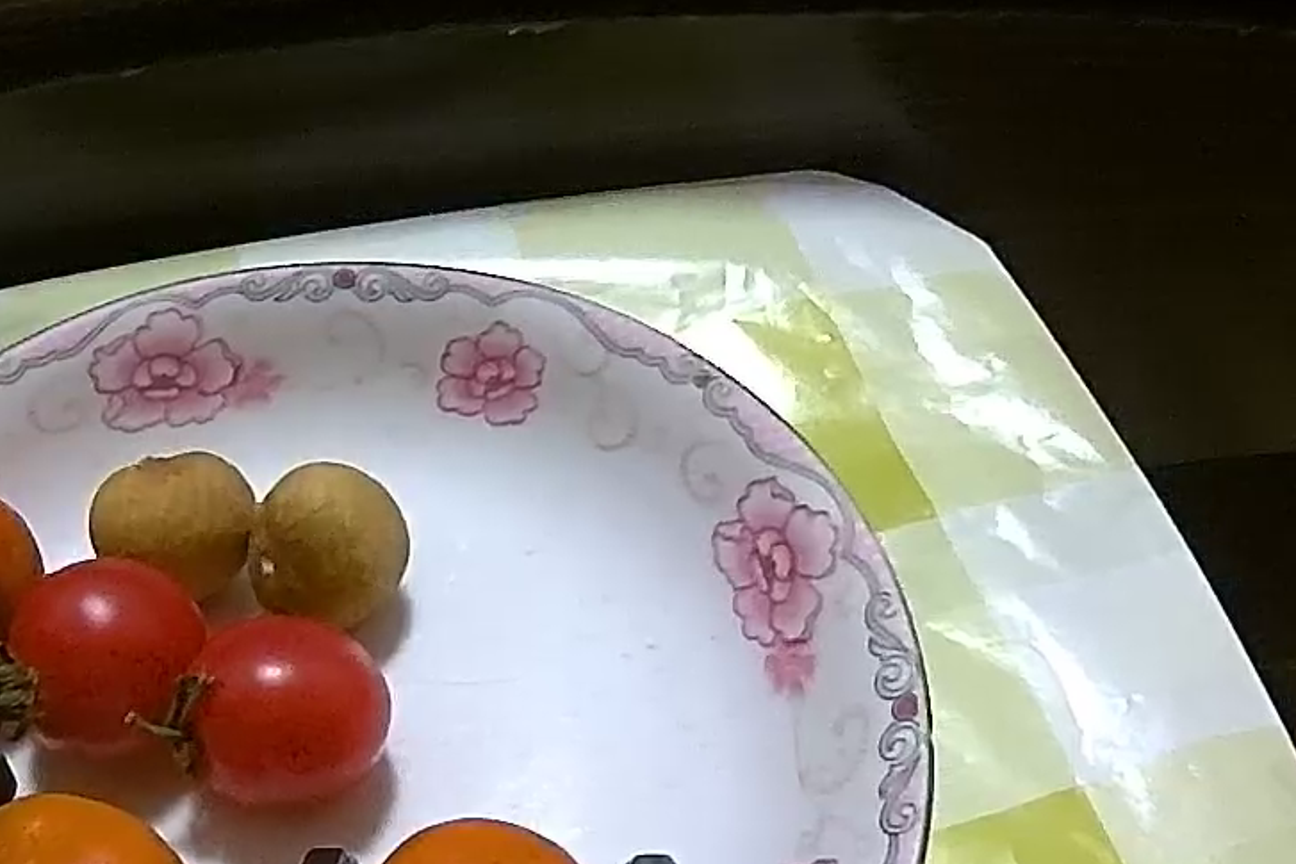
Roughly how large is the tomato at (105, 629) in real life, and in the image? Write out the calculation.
Actual size ≈ 2.8 cm
Opposite edges: (70, 744), (128, 559)
Size in the image = √((128 − 70)² + (744 − 559)²) = 194 px
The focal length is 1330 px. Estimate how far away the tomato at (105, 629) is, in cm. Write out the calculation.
Depth = focal length × actual size / size in the image = 1330 × 2.8 / 194 = 19.2 cm
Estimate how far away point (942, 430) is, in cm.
23.4
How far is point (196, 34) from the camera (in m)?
0.253
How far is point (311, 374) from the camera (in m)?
0.230
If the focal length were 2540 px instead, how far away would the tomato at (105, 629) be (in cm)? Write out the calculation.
Depth = focal length × actual size / size in the image = 2540 × 2.8 / 194 = 36.7 cm
